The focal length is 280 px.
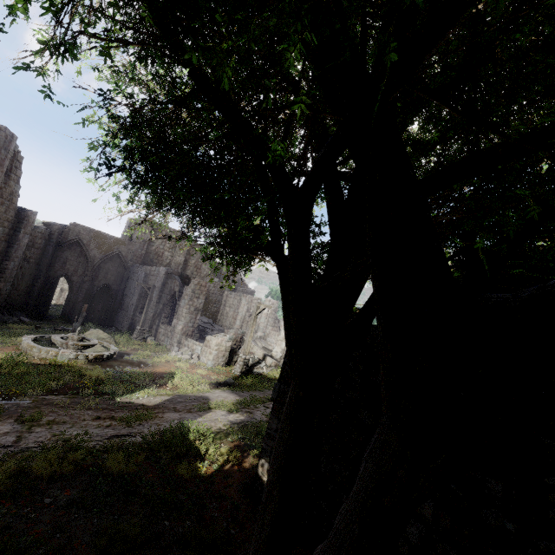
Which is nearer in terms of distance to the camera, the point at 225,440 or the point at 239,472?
the point at 239,472

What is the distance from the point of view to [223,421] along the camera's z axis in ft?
33.0

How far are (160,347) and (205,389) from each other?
8.54 meters

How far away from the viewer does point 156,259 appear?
34.9 metres

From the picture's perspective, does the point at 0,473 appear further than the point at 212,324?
No

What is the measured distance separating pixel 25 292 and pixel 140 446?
2576 cm

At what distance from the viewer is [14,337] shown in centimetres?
1497

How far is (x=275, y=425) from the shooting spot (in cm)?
675

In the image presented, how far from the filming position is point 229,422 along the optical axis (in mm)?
10094

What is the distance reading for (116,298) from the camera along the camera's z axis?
31984 millimetres

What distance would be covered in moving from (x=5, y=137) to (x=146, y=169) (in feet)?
72.5

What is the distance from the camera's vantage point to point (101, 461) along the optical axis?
6691 millimetres

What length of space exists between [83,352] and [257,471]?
39.2 feet

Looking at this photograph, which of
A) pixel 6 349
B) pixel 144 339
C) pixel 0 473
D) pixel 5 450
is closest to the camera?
pixel 0 473

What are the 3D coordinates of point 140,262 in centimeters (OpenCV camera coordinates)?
(-1645, -182, 3322)

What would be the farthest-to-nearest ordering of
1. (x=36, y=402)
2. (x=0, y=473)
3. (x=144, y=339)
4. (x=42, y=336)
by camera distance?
(x=144, y=339)
(x=42, y=336)
(x=36, y=402)
(x=0, y=473)

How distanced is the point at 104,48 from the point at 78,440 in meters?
8.57

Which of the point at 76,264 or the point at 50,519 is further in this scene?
the point at 76,264

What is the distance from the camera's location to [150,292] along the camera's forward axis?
22797 millimetres

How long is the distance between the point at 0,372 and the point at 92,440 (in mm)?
5991

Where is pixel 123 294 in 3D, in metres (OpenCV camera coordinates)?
(-17.65, 1.94, 31.83)

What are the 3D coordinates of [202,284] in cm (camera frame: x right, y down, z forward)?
(-601, 52, 2223)

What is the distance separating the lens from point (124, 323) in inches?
1130
